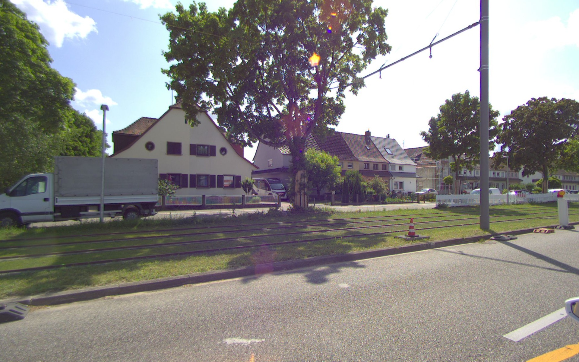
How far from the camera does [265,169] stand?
1592 inches

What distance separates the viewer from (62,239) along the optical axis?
28.5 feet

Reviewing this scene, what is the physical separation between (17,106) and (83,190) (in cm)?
373

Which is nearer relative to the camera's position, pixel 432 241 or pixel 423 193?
pixel 432 241

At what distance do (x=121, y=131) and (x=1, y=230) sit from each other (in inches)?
728

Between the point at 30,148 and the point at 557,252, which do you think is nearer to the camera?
the point at 557,252

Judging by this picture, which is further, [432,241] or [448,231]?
[448,231]

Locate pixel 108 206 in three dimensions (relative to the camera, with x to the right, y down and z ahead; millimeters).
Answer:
(-8029, 995, 13025)

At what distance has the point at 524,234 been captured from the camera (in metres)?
9.93

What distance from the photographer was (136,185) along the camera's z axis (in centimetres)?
1313

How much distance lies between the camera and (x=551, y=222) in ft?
40.7

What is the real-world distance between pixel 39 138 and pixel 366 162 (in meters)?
38.3

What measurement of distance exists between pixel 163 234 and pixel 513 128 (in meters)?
40.8

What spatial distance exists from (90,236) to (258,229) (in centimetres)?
529

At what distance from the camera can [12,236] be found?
30.1ft

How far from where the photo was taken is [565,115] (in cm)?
3614

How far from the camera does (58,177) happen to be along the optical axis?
1170 cm

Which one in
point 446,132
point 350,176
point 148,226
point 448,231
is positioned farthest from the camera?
point 350,176

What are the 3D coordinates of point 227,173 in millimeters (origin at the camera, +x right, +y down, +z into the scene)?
(-6476, -915, 29772)

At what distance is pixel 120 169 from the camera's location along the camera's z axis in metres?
12.9

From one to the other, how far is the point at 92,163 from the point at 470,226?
15.2m

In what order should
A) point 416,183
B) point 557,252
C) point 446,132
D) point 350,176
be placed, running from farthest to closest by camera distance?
point 416,183 → point 350,176 → point 446,132 → point 557,252

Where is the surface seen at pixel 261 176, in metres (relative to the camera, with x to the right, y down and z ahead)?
(-3.64, -0.79, 35.97)
